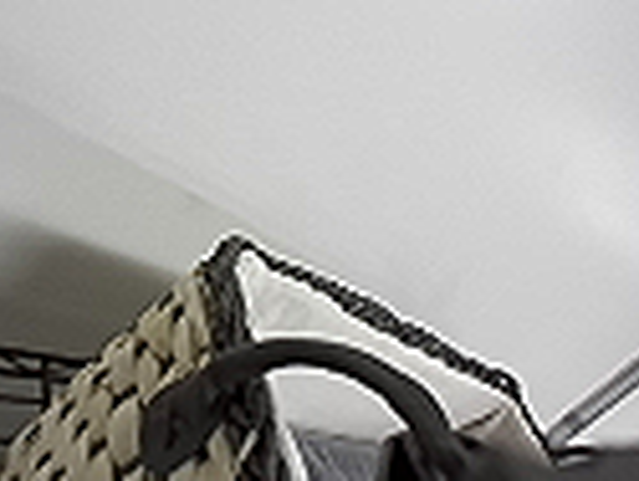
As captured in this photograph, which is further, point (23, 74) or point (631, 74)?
point (631, 74)

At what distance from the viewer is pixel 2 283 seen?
34.0 centimetres

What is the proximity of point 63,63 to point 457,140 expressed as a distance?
357 millimetres

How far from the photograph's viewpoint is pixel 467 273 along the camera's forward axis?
0.65 meters

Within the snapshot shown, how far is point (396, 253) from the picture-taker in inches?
21.42

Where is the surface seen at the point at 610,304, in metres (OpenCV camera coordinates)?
(0.647, 0.142, 0.986)

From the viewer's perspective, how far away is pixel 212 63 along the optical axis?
0.32m

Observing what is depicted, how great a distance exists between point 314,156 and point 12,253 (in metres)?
0.24

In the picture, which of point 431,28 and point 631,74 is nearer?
point 431,28

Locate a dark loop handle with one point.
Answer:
[334, 355]

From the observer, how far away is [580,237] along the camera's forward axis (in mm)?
736

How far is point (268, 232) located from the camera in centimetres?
43.5

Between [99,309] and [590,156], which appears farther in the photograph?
[590,156]

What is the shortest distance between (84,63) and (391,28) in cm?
22.7

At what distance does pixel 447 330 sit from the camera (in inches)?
28.38

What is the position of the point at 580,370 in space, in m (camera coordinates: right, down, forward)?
(0.695, 0.348, 1.183)

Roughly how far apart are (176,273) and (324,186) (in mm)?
156

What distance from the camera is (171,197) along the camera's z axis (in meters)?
0.36
